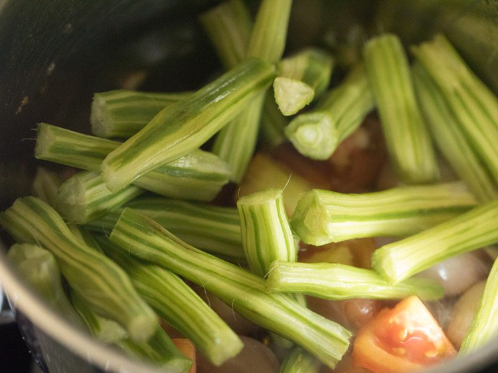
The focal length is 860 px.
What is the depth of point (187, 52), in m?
0.331
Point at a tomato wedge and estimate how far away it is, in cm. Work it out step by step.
Position in the image: (402, 340)
Endpoints: (352, 349), (443, 332)
Span in pixels = √((443 − 352)² + (349 − 332)²) = 93 px
Real span ≈ 2.9 cm
Depth = focal length × real span / span in pixels = 860 × 2.9 / 93 = 26.8 cm
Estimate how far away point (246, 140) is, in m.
0.306
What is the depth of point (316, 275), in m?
0.265
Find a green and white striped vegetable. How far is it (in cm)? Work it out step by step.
Position in the image: (234, 288)
Endpoints: (118, 222), (345, 350)
Span in pixels = √((345 − 118)² + (350 − 222)²) = 261 px
Real span ≈ 8.0 cm
Depth = focal length × real span / span in pixels = 860 × 8.0 / 261 = 26.4 cm
